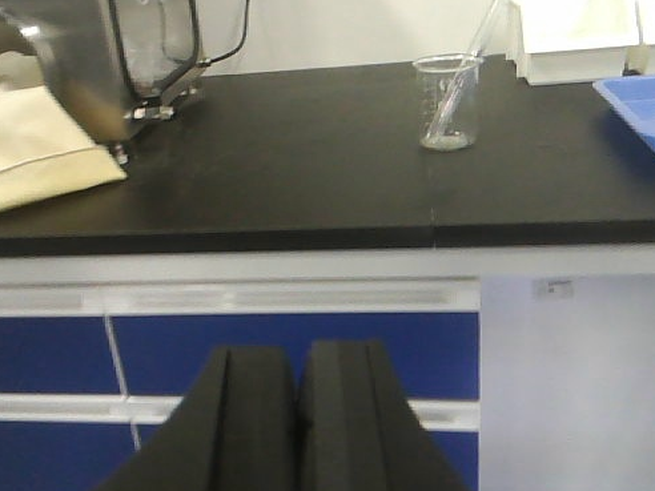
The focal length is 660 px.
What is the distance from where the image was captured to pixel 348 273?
642mm

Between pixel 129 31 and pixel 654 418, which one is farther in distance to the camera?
pixel 654 418

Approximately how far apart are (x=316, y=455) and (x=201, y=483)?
15 mm

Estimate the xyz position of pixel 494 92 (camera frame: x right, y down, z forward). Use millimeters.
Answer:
(252, -230, 994)

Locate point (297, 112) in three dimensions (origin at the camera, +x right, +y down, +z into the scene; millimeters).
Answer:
(-44, -203, 993)

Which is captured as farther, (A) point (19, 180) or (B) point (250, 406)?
(A) point (19, 180)

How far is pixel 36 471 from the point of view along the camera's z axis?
0.816 metres

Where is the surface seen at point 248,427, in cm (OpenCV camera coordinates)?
(-1.1, 2.6, 9.5)

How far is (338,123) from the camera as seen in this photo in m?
0.918

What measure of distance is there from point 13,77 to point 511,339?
2.682 ft

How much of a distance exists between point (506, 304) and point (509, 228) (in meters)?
0.476

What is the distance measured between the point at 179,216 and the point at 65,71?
26.6cm

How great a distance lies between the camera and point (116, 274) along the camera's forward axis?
2.217ft

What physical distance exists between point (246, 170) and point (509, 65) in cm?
58.5

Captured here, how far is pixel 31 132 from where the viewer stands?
0.749m

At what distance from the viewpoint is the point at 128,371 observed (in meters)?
0.741

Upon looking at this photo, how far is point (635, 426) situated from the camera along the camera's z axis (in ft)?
3.653

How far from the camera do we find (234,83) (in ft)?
4.037

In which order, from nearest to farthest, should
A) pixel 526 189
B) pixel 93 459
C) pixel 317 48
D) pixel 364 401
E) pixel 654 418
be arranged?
pixel 364 401, pixel 526 189, pixel 93 459, pixel 654 418, pixel 317 48

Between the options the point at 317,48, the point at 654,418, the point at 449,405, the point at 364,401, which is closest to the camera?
the point at 364,401

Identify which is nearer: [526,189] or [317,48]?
[526,189]

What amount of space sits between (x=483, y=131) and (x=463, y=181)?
169 millimetres

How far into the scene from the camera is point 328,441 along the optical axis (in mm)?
88
